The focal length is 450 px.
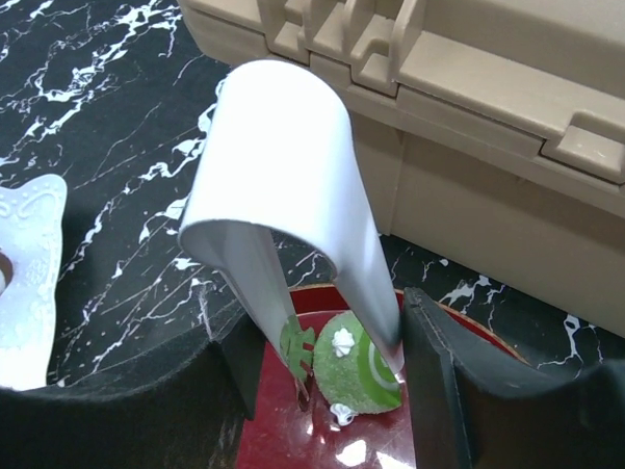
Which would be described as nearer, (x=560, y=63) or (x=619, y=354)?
(x=560, y=63)

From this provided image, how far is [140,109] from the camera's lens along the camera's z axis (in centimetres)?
41.7

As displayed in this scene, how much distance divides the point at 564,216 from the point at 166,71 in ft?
1.219

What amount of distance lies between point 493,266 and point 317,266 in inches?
4.87

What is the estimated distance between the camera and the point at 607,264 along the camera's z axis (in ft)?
0.756

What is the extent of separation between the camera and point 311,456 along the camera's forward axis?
0.879ft

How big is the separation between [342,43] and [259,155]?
0.106 metres

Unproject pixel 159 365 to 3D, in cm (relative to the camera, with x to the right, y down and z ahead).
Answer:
(-2.8, 2.4, 8.5)

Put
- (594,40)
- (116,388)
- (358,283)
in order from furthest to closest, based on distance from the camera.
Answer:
(594,40) > (358,283) > (116,388)

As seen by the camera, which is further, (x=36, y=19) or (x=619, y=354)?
(x=36, y=19)

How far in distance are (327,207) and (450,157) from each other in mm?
155

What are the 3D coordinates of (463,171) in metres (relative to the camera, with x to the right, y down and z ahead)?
(0.079, -0.033, 0.228)

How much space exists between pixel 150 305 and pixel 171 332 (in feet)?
0.087

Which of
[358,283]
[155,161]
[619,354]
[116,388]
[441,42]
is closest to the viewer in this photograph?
[116,388]

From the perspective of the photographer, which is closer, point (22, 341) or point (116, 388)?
point (116, 388)

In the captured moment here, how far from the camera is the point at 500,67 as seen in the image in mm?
160

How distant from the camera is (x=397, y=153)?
0.247 m

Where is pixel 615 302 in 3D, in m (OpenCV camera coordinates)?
(0.184, 0.041, 0.255)

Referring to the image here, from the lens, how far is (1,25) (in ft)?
1.577

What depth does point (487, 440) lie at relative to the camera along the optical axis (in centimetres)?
4.9

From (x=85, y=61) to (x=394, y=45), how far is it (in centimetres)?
39.2

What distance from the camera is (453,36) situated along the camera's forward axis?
0.541ft

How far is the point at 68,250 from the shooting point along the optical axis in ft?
1.157
